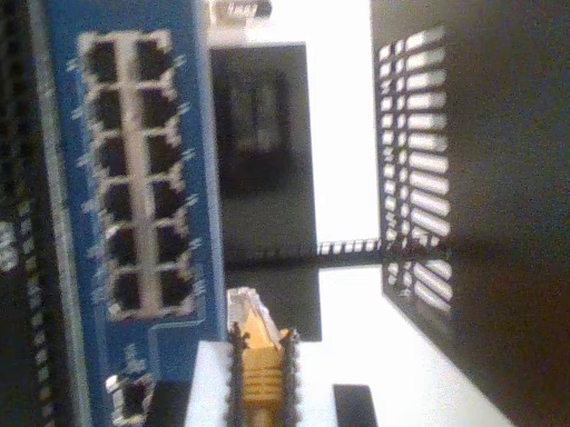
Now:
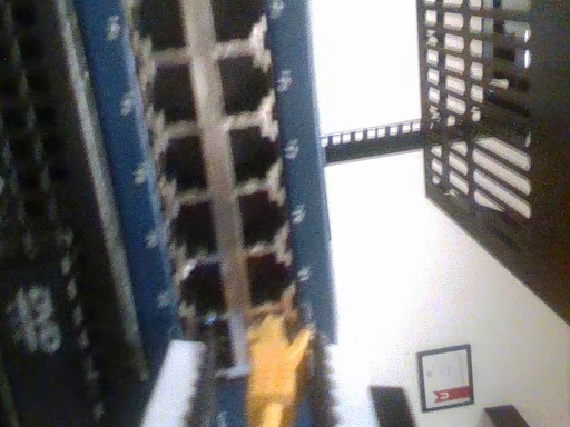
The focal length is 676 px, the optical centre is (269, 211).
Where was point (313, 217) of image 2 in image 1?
[196, 201]
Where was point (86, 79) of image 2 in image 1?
[51, 92]
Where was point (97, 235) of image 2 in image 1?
[45, 191]
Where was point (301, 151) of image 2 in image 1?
[189, 154]
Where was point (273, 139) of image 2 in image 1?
[171, 144]
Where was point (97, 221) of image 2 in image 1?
[46, 182]
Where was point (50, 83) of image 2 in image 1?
[27, 91]
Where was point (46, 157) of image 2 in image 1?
[18, 136]
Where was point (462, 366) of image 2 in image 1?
out of view
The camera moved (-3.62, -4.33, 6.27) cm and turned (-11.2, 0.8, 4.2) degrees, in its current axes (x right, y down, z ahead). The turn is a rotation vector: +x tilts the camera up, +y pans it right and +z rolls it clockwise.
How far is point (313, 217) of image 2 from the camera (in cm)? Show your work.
Match in image 1: (196, 201)
Lens distortion: small
With the camera's turn undone = (196, 201) rotated by (11.2, -0.8, -4.2) degrees = (179, 73)
Disparity in y = 73 - 217 = -144 px
Pixels from centre = 73 - 211 = -138 px
Depth = (focal length * move down - pixels from centre * move ahead) / disparity = (676 * (-4.33) - (-138) * 6.27) / (-144) = (-2927.08 - (-865.26)) / (-144) = -2061.82 / (-144) = 14.3 cm
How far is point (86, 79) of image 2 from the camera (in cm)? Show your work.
Match in image 1: (51, 92)
Lens distortion: small
With the camera's turn undone = (51, 92) rotated by (11.2, -0.8, -4.2) degrees = (15, -34)
Disparity in y = -34 - 79 = -113 px
Pixels from centre = -34 - 211 = -245 px
Depth = (focal length * move down - pixels from centre * move ahead) / disparity = (676 * (-4.33) - (-245) * 6.27) / (-113) = (-2927.08 - (-1536.15)) / (-113) = -1390.93 / (-113) = 12.3 cm
